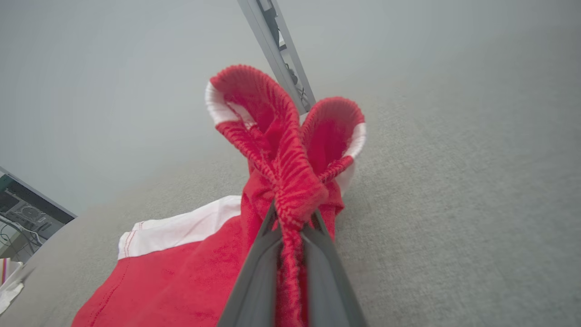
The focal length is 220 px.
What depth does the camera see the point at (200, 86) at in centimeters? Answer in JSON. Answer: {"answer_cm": 58.9}
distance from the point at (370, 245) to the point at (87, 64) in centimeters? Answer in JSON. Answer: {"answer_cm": 76.7}
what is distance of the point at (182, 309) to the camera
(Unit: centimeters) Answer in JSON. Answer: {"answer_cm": 15.7}
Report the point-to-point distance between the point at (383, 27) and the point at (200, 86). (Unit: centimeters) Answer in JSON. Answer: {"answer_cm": 46.9}
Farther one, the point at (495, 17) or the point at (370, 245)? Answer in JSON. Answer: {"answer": "point at (495, 17)"}
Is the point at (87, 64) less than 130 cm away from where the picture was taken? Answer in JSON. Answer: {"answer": true}
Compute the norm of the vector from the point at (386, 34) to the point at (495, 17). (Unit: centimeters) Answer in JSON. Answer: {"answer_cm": 24.7}
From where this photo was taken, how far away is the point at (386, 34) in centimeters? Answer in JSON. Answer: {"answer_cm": 51.2}
